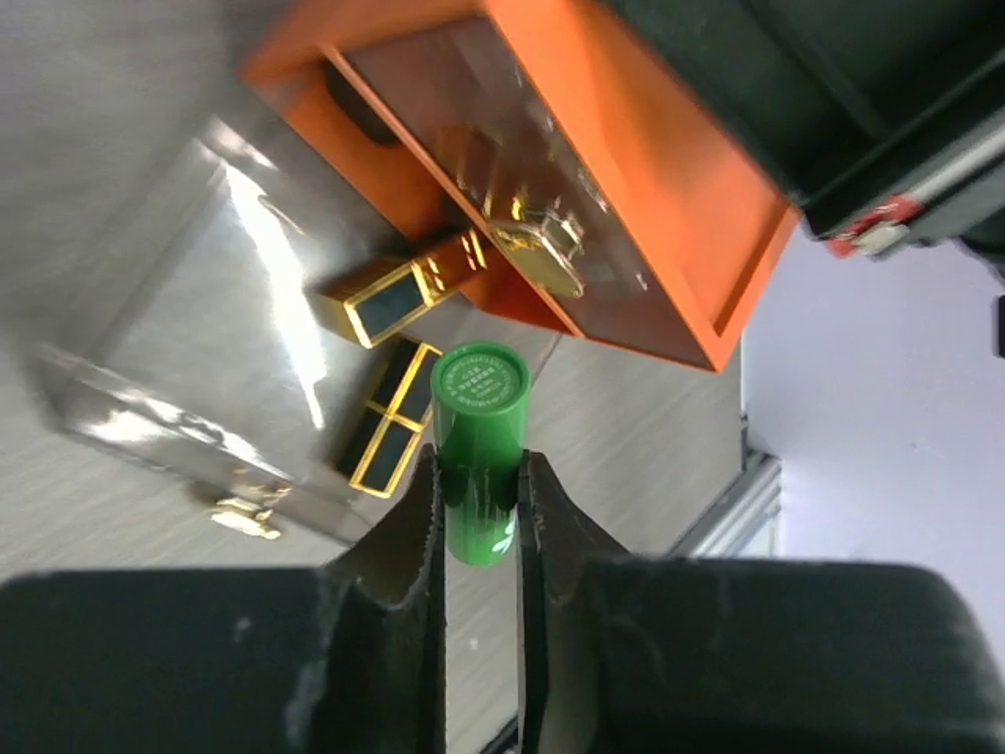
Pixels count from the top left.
estimated width of the green tube at 479,417: 17 mm
the orange box at 628,173 to the green tube at 479,417 dist: 107 mm
